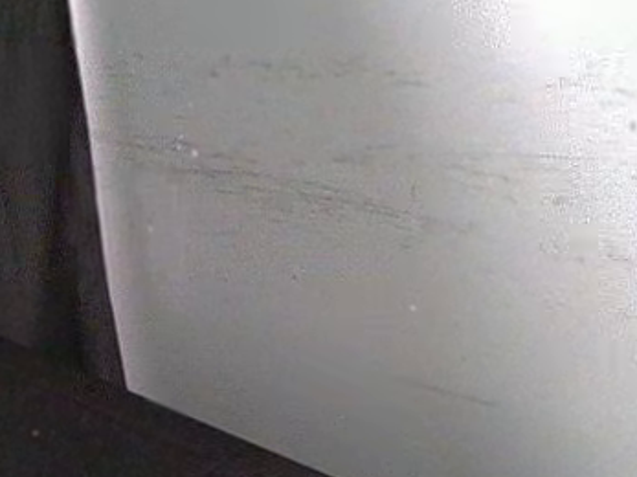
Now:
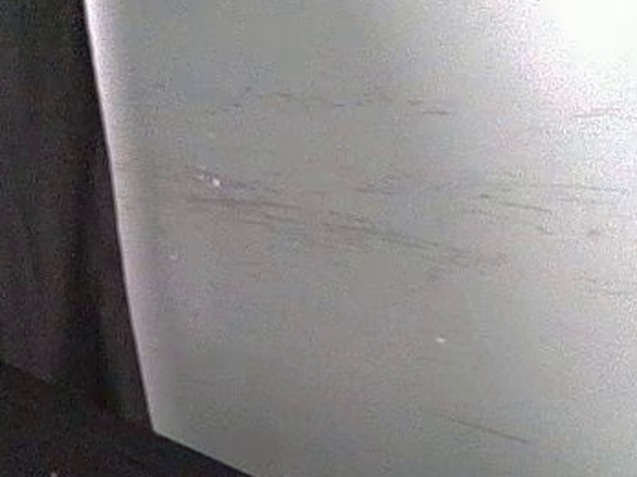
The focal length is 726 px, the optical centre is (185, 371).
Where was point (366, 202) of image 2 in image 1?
[341, 172]
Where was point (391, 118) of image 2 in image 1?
[367, 88]
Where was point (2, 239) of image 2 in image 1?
out of view
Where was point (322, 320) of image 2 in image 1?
[296, 288]
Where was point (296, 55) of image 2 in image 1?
[274, 26]
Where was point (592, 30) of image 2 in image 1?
[559, 3]
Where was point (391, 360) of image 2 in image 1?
[364, 327]
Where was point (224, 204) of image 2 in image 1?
[202, 174]
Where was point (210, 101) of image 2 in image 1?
[188, 71]
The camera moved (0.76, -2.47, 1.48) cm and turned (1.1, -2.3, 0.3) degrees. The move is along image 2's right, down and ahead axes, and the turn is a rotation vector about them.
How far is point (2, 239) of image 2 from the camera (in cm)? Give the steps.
Match in image 1: out of view, so can't triangulate
Depth ≈ 100.7 cm
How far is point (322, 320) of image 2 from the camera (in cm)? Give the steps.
Match in image 1: (296, 288)
Lens distortion: small
Corrected for the turn = (296, 288) rotated by (-1.1, 2.3, -0.3) degrees = (325, 301)
Shift in y = 301 - 320 = -19 px
Pixels from centre = 301 - 371 = -70 px
Depth = (focal length × move down - pixels from centre × move ahead) / shift = (726 × (-2.47) - (-70) × 1.48) / (-19) = (-1793.22 - (-103.6)) / (-19) = -1689.62 / (-19) = 88.9 cm
